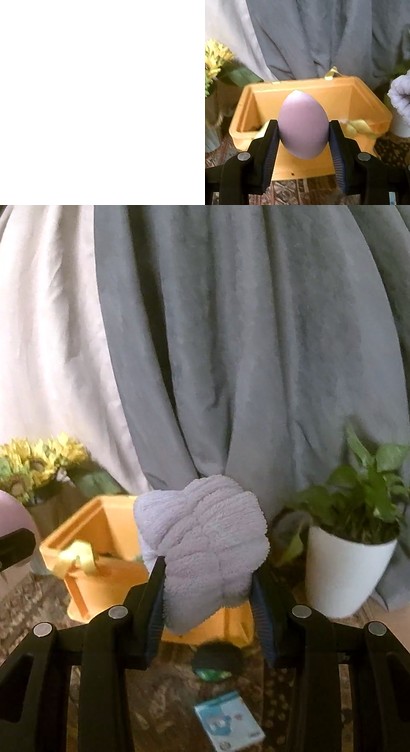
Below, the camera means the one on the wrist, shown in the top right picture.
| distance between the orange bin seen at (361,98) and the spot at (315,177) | 208 millimetres |
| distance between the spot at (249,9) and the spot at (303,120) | 446 millimetres |
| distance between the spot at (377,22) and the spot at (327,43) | 179 millimetres |
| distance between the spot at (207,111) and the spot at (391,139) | 476 millimetres |
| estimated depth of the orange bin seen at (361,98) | 390 millimetres |
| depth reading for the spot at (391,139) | 434 millimetres |
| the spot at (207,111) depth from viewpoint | 335 millimetres |
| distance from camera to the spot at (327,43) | 443 millimetres |
